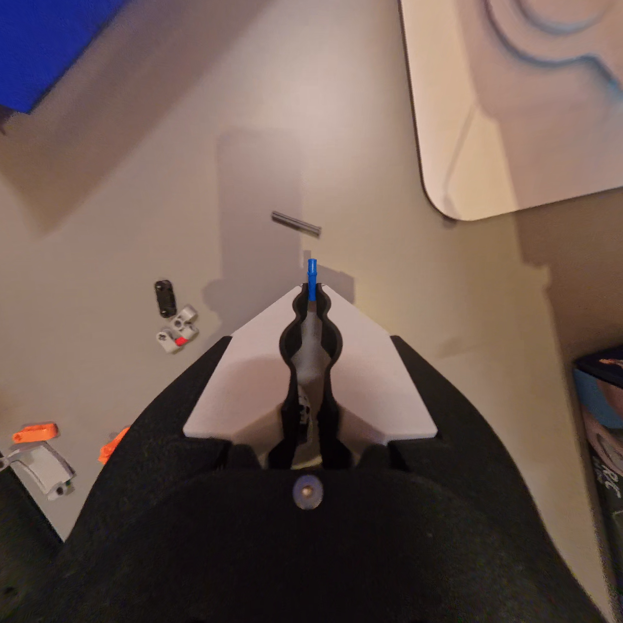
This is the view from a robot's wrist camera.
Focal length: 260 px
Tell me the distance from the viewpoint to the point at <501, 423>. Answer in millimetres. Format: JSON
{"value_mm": 193}
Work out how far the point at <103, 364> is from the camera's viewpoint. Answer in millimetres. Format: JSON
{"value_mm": 176}
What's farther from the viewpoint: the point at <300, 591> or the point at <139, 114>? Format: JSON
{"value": "point at <139, 114>"}
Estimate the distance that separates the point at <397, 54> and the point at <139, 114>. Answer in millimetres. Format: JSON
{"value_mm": 148}
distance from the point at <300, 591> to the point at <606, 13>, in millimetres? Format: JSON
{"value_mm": 268}
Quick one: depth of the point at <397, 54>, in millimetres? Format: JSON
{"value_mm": 145}
